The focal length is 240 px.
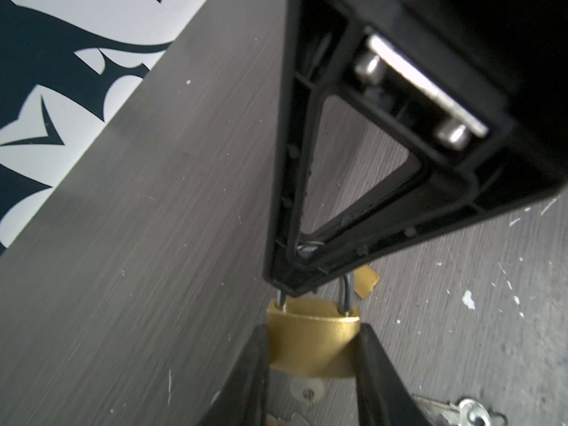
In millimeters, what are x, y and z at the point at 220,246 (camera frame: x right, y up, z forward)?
(-60, -30, 246)

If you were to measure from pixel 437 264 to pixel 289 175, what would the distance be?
16.1 cm

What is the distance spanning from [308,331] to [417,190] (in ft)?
0.200

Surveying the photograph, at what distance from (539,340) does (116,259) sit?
1.242 ft

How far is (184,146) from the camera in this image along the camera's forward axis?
12.77 inches

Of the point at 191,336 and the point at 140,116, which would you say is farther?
the point at 140,116

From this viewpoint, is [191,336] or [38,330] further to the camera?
[38,330]

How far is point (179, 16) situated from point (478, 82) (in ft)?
1.977

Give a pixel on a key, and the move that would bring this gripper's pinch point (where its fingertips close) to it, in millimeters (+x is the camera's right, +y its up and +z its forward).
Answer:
[471,411], offset (103, -65, 40)

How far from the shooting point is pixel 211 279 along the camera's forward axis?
236 mm

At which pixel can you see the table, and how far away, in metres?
[146,258], 0.276 metres

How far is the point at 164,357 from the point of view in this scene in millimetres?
226

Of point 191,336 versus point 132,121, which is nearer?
point 191,336

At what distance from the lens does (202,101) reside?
347 mm

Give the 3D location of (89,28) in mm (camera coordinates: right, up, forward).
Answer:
(-296, 265, 393)

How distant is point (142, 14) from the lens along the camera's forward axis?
434 millimetres

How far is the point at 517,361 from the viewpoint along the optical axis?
0.442ft

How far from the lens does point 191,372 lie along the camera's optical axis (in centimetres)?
21.2

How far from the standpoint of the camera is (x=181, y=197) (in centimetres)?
29.0
